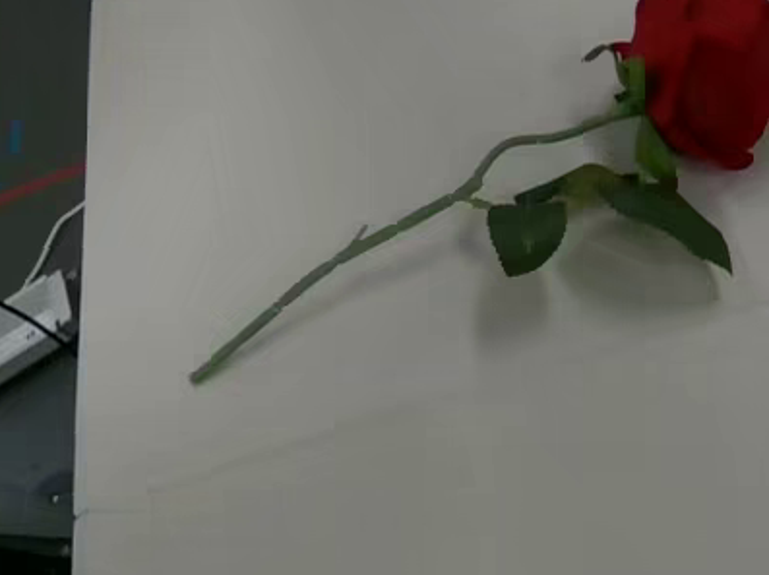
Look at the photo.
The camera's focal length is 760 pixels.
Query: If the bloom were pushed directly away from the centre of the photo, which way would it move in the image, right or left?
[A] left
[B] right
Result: B
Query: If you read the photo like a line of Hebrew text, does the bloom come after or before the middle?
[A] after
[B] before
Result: B
